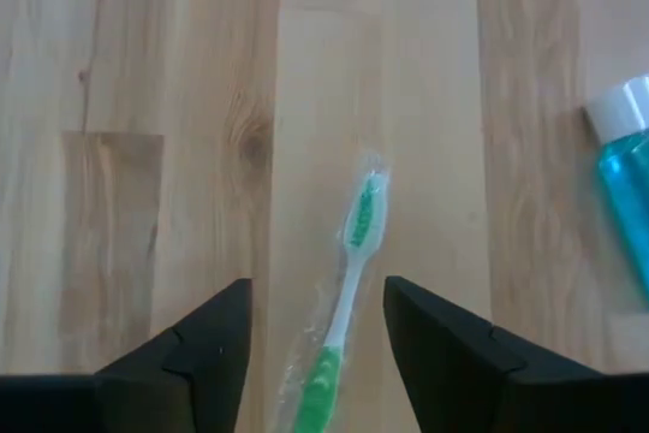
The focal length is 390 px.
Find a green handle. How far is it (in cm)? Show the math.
Location: (321, 389)
Edge pixels: (305, 386), (336, 394)
Size in pixels = sqrt((336 - 305)^2 + (394 - 386)^2) = 32 px
Real size: about 1.2 cm
Distance = focal length * real size / size in pixels = 390 * 1.2 / 32 = 14.6 cm
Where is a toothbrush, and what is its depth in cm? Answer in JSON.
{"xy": [365, 220], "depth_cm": 15.3}
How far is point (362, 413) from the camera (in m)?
0.14
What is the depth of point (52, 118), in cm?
15.4
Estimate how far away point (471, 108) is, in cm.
16.2
